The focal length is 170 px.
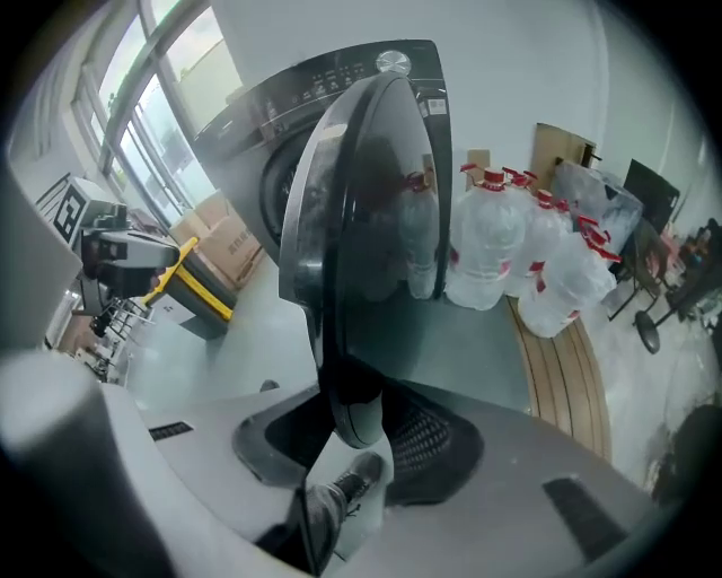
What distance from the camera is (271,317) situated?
3.111 ft

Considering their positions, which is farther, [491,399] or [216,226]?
[216,226]

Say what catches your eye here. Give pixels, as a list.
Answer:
- door [361,227]

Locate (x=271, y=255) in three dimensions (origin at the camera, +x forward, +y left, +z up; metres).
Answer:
(0.542, 0.306, 0.123)

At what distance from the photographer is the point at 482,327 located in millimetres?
624

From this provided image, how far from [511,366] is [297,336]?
96.9 centimetres

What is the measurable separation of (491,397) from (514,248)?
1.693ft

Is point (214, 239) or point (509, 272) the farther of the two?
point (214, 239)

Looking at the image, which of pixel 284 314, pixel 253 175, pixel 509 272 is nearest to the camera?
pixel 253 175

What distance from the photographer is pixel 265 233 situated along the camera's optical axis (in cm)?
47.2

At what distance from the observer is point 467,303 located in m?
0.65

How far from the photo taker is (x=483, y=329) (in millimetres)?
620

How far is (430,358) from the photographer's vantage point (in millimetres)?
607

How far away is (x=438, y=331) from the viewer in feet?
2.19

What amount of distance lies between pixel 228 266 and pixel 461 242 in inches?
58.48

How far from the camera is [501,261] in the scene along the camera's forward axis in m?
0.46

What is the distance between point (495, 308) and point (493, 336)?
0.480 ft

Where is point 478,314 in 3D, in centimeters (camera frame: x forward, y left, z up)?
(65.9, -52.8, -10.3)
